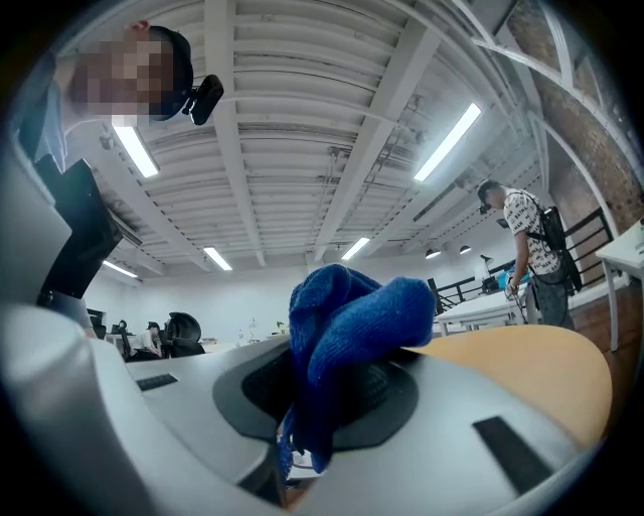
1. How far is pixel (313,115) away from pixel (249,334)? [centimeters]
Approximately 289.3 centimeters.
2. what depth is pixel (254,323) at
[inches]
80.2 inches from the camera.
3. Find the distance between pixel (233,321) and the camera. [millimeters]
About 3148 millimeters.
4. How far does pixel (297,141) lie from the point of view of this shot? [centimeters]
It's roughly 152.4 centimeters from the lens.
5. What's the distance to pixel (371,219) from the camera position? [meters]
Estimated at 3.350 meters.
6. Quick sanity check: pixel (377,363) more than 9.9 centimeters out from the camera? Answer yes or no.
No
